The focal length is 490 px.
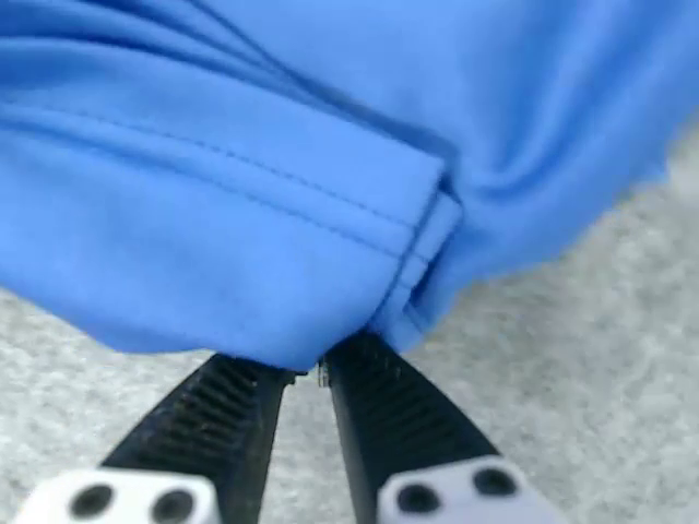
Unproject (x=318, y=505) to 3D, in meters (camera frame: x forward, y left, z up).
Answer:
(0.149, 0.008, -0.075)

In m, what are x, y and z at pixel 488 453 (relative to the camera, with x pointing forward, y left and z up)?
(0.085, -0.025, -0.033)

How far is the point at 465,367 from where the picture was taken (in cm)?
12.5

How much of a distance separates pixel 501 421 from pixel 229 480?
79mm

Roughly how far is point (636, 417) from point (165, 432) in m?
0.117

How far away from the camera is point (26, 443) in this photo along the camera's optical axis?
145 millimetres

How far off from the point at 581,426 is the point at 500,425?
0.022m

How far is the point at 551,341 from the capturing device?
0.399 ft

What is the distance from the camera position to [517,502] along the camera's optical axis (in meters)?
0.073

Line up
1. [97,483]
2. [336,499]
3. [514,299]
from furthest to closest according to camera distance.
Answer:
1. [336,499]
2. [514,299]
3. [97,483]

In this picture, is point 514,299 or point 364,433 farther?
point 514,299

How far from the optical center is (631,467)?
139 millimetres

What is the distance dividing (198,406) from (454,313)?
61 millimetres

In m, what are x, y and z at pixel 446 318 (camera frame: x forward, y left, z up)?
(0.119, -0.025, -0.015)

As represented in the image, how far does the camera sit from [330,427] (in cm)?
13.5

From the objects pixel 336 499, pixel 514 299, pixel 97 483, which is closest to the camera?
pixel 97 483

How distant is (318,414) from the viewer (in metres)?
0.133

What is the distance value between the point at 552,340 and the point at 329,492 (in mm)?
78

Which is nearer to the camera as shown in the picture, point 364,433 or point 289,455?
point 364,433

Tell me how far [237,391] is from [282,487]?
62 mm

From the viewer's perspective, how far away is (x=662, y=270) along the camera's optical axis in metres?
0.112

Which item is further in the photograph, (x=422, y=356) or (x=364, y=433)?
(x=422, y=356)

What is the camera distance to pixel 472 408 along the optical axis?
13.0cm
